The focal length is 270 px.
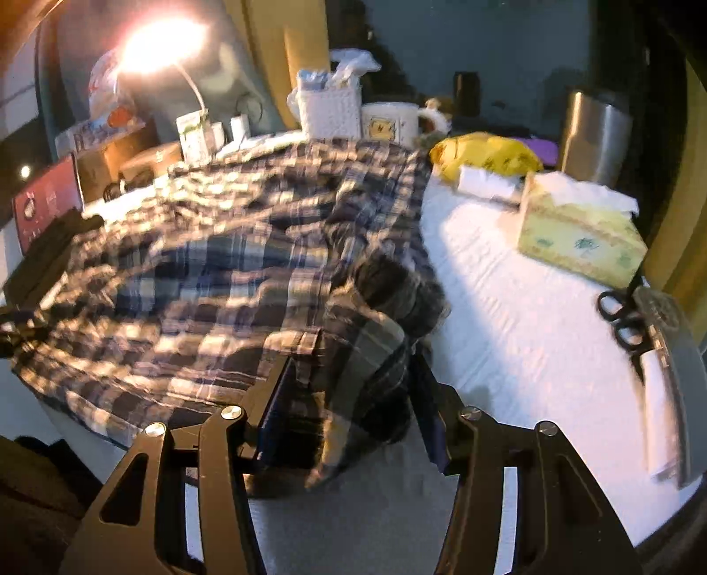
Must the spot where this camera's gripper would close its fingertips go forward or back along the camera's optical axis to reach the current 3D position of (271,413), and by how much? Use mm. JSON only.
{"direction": "back", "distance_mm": 47}

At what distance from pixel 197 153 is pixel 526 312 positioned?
642 millimetres

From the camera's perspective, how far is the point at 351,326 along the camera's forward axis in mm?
104

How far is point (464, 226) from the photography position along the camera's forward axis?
9.23 inches

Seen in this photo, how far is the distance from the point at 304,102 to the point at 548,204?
38.6cm

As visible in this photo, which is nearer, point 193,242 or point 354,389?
point 354,389

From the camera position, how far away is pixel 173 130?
0.507 m

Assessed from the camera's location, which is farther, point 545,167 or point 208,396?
point 545,167

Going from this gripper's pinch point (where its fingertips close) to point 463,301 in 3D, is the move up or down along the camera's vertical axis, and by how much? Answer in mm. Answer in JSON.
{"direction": "up", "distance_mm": 29}

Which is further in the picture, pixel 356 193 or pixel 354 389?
pixel 356 193

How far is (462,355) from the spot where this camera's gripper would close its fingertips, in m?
0.068

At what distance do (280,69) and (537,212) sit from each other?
516 mm

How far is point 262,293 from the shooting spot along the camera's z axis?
0.568 feet

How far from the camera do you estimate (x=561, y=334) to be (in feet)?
0.462

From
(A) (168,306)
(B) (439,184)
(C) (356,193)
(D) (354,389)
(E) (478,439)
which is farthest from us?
(B) (439,184)

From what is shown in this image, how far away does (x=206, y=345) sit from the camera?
15.0cm

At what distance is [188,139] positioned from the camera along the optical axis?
1.489 feet

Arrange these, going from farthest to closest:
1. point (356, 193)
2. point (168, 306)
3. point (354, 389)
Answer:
point (356, 193) > point (168, 306) > point (354, 389)

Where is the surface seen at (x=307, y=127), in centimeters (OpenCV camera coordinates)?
(-6.7, -27.4, 39.3)

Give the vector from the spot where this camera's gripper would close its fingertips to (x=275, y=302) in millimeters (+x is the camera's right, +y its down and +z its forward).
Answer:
(-47, -29, 39)

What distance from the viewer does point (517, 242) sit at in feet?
0.654

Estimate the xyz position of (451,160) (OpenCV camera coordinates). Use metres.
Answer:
(0.126, -0.157, 0.283)

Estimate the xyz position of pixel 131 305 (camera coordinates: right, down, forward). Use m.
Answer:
(-0.185, 0.013, 0.179)

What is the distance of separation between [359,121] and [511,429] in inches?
17.71

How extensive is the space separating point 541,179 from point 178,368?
1.040 feet

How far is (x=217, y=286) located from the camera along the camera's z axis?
0.185 metres

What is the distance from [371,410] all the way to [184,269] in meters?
0.178
